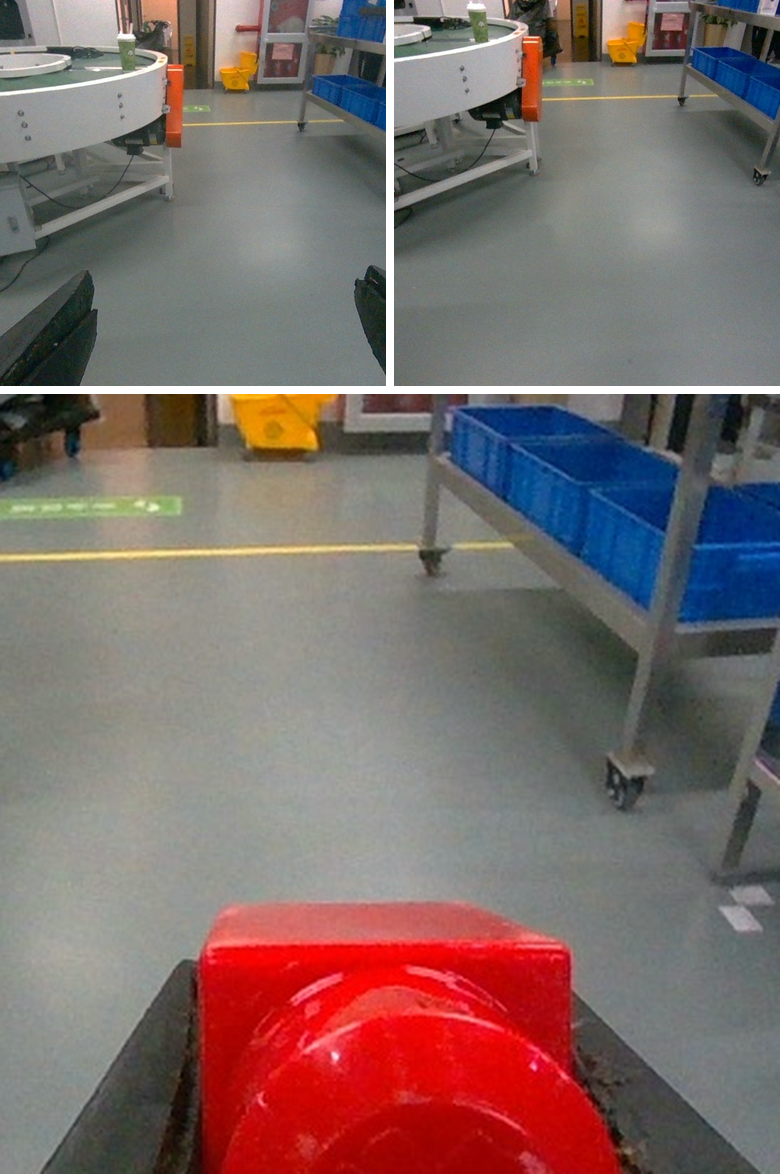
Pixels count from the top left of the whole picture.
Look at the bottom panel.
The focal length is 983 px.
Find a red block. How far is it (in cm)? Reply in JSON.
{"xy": [418, 1170], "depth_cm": 6.4}
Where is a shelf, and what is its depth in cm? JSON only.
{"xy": [649, 596], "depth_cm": 194.5}
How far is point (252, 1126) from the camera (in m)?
0.07
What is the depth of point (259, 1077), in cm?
7.1
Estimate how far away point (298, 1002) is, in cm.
7.7
